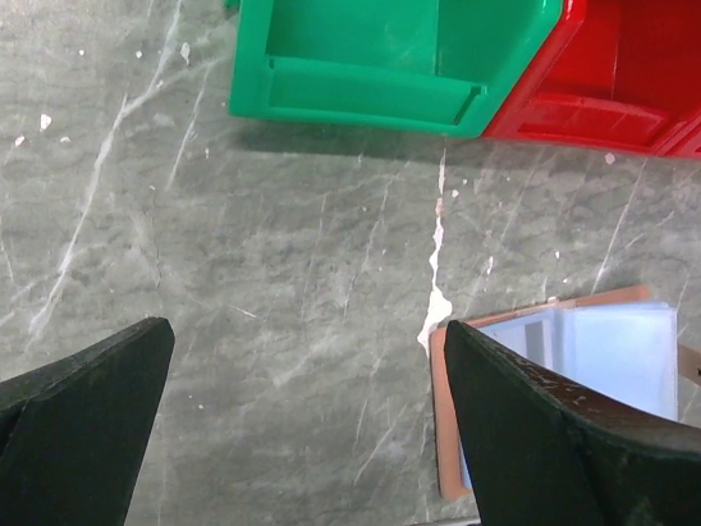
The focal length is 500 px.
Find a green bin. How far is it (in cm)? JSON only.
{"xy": [397, 44], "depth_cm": 25.2}
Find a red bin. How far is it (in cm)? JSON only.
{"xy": [632, 72], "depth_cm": 28.5}
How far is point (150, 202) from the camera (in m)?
0.23
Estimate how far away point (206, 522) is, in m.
0.26
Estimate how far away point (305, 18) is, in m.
0.24
